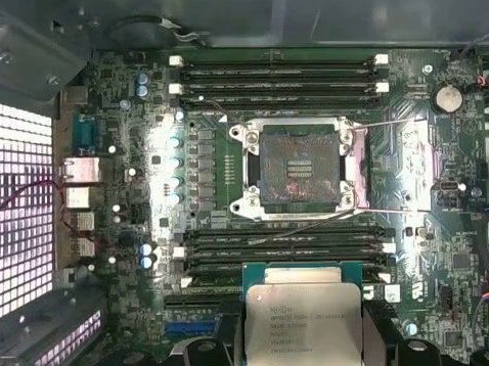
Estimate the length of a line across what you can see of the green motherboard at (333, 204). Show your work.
Actual size ≈ 29.8 cm
Edge pixels: (69, 204), (485, 204)
Size in the image = 485 - 69 = 416 px
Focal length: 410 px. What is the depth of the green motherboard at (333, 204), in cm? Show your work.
Distance from the camera = focal length * actual size / size in the image = 410 * 29.8 / 416 = 29.4 cm
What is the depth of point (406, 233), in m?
0.305
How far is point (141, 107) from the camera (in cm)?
30.3
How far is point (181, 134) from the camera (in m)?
0.303
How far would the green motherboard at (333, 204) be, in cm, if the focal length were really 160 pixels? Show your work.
Distance from the camera = focal length * actual size / size in the image = 160 * 29.8 / 416 = 11.5 cm
